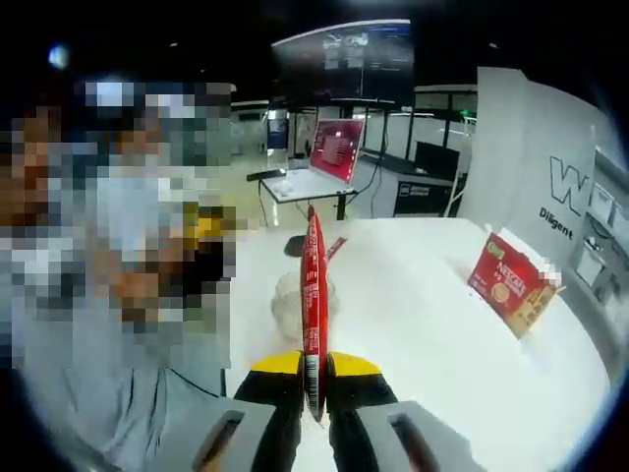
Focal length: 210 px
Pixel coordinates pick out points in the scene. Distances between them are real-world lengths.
The Euclidean distance from point (x=431, y=131) to point (x=327, y=135) measures 368 cm.
Relative to point (x=357, y=340), point (x=327, y=135) is further back by 39 cm.
Measured from the camera, the closer of point (x=241, y=291) and point (x=413, y=239) is point (x=241, y=291).
In this image, the depth of point (x=431, y=131) is roughly 301 cm.
From the viewpoint of this photo, point (x=280, y=294) is 21 cm away.
